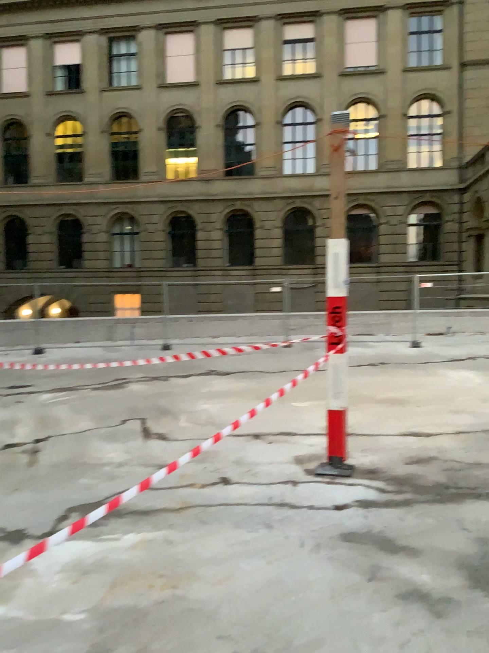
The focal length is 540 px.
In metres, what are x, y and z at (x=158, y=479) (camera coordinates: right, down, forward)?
(-0.72, 1.35, 4.56)

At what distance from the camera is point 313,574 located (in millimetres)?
2951

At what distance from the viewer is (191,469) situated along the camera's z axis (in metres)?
4.77

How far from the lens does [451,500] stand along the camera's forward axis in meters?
3.94

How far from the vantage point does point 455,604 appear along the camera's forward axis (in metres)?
2.63

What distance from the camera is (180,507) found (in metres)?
3.97

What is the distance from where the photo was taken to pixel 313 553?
3.18m

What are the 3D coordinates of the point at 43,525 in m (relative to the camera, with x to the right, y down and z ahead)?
(-1.38, 1.42, 3.74)

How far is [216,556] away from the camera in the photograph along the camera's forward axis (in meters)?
3.21

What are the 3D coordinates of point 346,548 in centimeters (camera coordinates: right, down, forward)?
(61, 136, 323)

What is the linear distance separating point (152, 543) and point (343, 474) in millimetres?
1789

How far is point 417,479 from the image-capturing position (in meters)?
4.38

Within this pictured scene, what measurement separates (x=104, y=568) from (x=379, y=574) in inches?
61.1

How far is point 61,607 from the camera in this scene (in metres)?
2.75
